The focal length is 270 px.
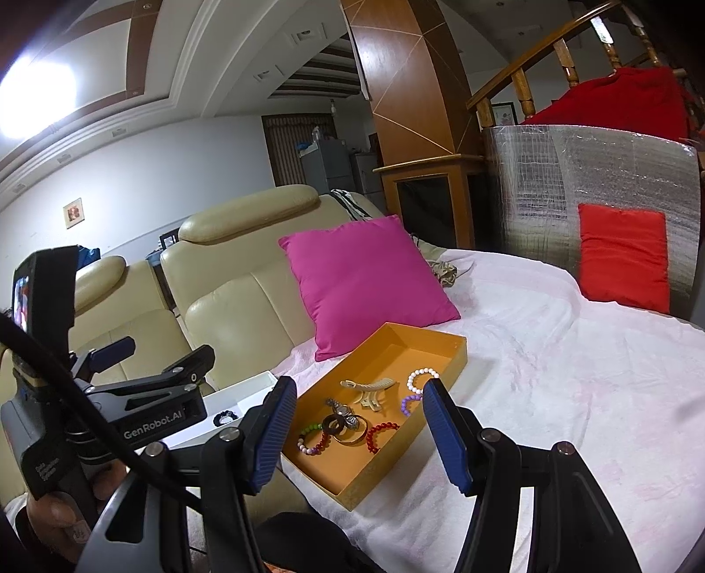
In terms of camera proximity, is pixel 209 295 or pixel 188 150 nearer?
pixel 209 295

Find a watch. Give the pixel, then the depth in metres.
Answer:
(341, 412), 0.466 metres

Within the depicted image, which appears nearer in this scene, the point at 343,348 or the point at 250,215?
the point at 343,348

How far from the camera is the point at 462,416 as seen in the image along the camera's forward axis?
0.09 meters

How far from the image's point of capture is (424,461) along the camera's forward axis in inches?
13.37

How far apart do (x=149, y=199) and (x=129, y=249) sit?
0.76 m

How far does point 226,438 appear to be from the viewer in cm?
7.1

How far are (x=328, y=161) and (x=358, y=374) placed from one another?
4.30m

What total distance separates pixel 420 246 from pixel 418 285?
1.386 feet

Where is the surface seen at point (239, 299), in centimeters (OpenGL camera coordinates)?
(-31.3, 2.6, -67.6)

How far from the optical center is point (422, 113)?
0.86m

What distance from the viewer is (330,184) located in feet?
13.43

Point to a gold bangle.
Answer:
[350,433]

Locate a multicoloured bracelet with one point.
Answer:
(314, 438)

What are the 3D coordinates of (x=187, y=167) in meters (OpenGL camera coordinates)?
(-2.478, 2.085, -2.981)

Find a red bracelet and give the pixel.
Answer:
[380, 436]

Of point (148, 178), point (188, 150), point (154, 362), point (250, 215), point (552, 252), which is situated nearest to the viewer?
point (154, 362)

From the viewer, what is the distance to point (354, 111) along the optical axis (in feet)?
15.17

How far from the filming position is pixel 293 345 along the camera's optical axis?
687mm

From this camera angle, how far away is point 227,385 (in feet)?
2.07

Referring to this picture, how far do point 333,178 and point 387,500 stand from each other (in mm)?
4547
